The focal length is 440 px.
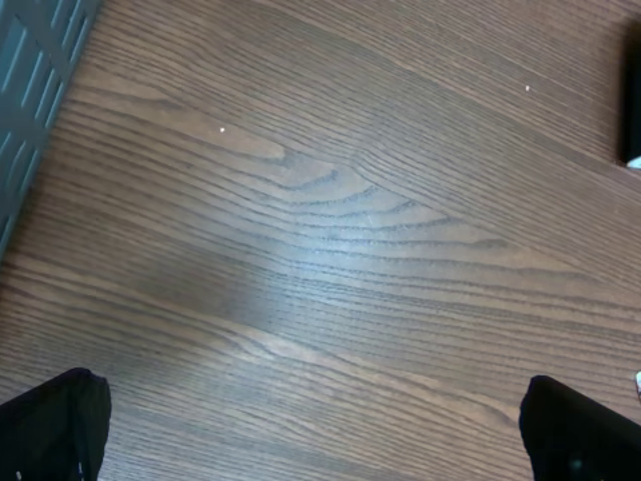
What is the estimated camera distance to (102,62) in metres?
0.266

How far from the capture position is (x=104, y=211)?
0.878 ft

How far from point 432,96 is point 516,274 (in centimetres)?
15.2

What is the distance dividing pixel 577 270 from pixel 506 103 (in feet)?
0.483

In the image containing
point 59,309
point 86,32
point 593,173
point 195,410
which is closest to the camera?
point 86,32

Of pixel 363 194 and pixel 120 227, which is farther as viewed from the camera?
pixel 363 194

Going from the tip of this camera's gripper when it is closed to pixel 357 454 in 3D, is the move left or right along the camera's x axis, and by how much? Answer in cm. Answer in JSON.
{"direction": "right", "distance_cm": 2.9}

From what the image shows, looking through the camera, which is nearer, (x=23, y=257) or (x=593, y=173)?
(x=23, y=257)

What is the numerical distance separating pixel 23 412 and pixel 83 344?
0.725 ft

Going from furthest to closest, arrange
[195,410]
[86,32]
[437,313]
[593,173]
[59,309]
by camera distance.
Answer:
[593,173] > [437,313] > [195,410] > [59,309] > [86,32]

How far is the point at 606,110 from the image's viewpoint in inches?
14.23

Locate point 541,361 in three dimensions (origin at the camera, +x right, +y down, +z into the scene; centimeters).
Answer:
(17.7, 9.7, 34.9)

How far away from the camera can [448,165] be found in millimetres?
326

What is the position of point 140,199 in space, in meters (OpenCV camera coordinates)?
(-0.114, -0.026, 0.273)

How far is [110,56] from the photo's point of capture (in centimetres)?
26.7

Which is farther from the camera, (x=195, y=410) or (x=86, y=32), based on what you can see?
(x=195, y=410)

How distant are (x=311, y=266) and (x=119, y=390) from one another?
0.482 ft

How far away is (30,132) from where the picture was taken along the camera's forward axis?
199 millimetres

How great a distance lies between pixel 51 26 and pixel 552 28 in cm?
35.2

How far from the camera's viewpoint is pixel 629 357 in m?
0.370

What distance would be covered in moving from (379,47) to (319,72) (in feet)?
0.163

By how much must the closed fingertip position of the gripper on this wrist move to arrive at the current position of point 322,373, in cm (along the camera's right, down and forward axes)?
(0.4, 5.9, 20.9)

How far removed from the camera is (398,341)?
318 millimetres

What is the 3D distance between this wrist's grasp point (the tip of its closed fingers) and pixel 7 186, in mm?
182

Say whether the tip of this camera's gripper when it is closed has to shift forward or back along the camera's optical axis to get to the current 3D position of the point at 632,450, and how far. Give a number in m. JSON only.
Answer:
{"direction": "back", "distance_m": 0.029}

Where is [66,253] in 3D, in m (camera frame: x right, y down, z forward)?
(-0.157, 0.008, 0.262)

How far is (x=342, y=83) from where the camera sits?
30.6 cm
